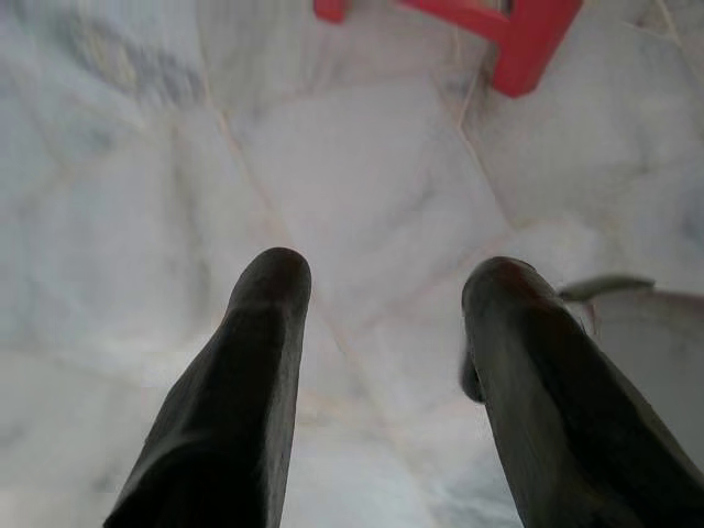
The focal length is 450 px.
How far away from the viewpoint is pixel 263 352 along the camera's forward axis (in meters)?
0.065

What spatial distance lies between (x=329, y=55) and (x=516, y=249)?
0.392m

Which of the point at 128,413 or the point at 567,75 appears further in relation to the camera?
the point at 128,413

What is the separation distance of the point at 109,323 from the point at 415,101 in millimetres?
575

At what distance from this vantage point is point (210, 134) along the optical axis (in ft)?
2.184

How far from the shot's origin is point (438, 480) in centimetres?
65.1

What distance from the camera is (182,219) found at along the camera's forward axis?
2.211 feet

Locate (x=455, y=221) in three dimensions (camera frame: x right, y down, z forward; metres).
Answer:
(0.147, -0.060, 0.644)

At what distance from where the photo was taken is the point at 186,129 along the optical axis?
66.9 cm

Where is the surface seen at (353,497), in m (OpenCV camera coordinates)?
(-0.001, 0.351, 0.661)

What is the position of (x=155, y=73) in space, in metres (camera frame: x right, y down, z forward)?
(-0.301, -0.288, 0.670)

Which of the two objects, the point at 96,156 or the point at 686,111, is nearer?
the point at 686,111

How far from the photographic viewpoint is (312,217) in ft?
2.161

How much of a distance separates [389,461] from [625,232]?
47.5cm

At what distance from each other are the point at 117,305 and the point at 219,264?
17.7 cm

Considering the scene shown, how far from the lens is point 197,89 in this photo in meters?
0.665

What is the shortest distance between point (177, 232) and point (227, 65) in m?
0.261

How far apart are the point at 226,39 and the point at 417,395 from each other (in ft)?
1.967

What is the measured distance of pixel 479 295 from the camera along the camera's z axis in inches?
3.76

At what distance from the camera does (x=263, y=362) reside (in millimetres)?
64
